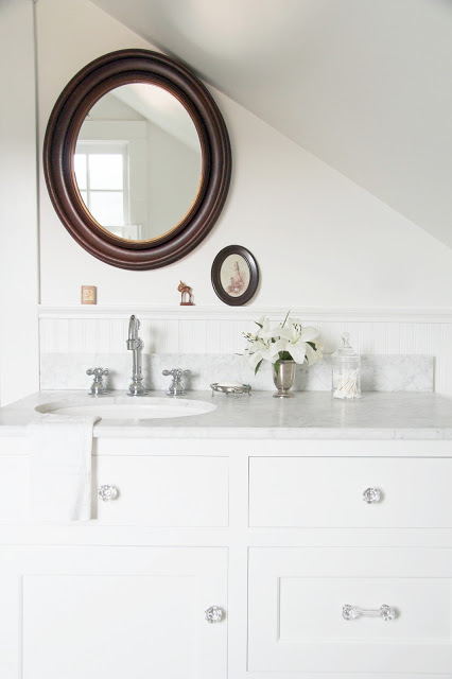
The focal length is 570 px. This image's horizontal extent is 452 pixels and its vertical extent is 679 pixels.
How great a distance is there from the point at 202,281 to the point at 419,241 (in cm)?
74

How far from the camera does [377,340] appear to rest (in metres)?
1.94

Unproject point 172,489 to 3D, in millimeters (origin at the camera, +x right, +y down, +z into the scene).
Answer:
(-124, 347, 1311)

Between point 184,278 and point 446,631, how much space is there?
125 centimetres

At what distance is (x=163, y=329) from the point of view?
6.35 feet

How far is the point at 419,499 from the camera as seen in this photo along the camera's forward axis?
1301 millimetres

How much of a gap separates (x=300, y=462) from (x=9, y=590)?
73 cm

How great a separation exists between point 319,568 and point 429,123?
1054 millimetres

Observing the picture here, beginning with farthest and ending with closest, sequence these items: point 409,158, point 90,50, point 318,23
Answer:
point 90,50 > point 409,158 > point 318,23

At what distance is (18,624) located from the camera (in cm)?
131

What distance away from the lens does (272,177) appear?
1.91 metres

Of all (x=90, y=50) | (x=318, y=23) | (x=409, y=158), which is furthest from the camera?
(x=90, y=50)

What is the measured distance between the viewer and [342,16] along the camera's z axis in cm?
113

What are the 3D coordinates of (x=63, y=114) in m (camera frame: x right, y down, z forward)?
(-0.54, -0.74, 1.87)

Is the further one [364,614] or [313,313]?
[313,313]

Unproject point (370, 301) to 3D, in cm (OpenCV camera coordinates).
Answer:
(49, -13, 192)

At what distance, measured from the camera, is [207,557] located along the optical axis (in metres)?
1.30

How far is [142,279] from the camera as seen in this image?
1.92m

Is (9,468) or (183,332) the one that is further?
(183,332)

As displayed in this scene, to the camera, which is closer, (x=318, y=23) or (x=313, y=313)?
(x=318, y=23)

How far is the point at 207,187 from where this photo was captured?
1871 millimetres

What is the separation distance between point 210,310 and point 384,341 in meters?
0.60

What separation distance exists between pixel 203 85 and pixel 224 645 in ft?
5.37
